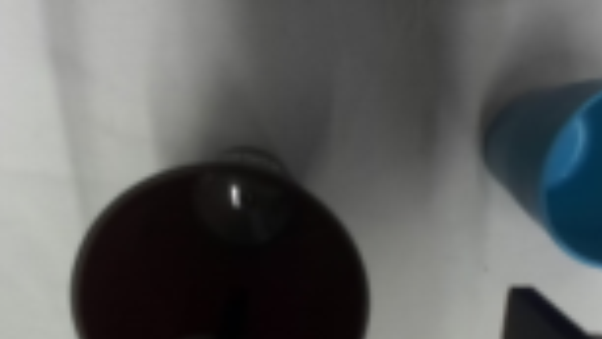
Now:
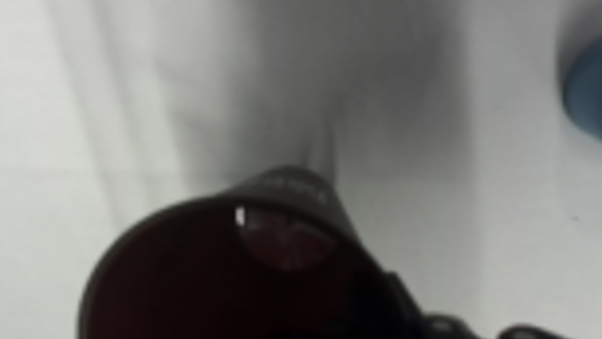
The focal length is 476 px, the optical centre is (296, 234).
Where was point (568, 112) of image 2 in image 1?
[487, 164]
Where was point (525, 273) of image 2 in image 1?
[433, 317]
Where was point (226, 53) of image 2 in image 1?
[149, 54]
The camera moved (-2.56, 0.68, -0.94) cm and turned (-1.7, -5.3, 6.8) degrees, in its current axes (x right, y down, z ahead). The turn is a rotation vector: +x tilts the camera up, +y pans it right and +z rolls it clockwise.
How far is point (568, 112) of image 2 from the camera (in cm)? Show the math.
Match in image 1: (487, 164)
Lens distortion: small
With the camera's turn undone = (487, 164) rotated by (1.7, 5.3, -6.8) degrees = (530, 120)
Parallax in x = 530 - 568 = -38 px
Pixels from centre = 530 - 296 = 234 px
Depth = (focal length * move right - pixels from centre * move ahead) / parallax = (476 * (-2.56) - 234 * (-0.94)) / (-38) = (-1218.56 - (-219.96)) / (-38) = -998.6 / (-38) = 26.3 cm
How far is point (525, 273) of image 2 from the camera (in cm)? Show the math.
Match in image 1: (433, 317)
Lens distortion: small
With the camera's turn undone = (433, 317) rotated by (1.7, 5.3, -6.8) degrees = (490, 285)
Parallax in x = 490 - 525 = -35 px
Pixels from centre = 490 - 296 = 194 px
Depth = (focal length * move right - pixels from centre * move ahead) / parallax = (476 * (-2.56) - 194 * (-0.94)) / (-35) = (-1218.56 - (-182.36)) / (-35) = -1036.2 / (-35) = 29.6 cm
